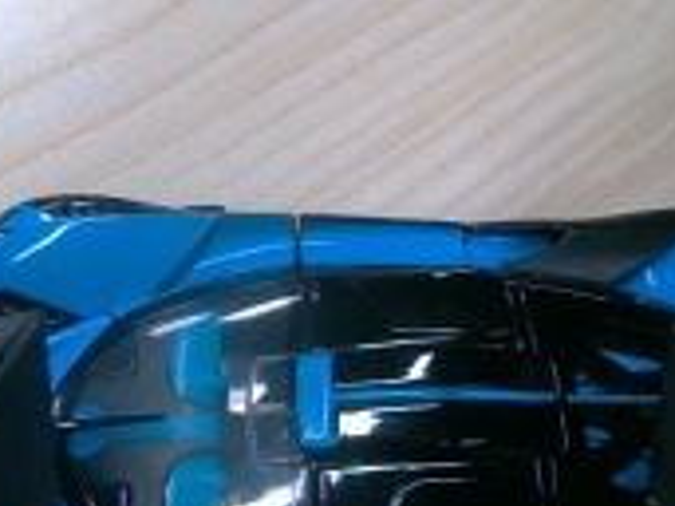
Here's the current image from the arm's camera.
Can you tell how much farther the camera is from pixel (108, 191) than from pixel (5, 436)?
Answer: Measured from the camera, pixel (108, 191) sits behind pixel (5, 436) by 0.07 m.
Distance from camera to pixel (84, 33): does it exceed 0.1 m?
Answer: yes
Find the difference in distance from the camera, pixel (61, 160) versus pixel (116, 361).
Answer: Along the optical axis, pixel (61, 160) is offset behind pixel (116, 361) by 0.06 m.
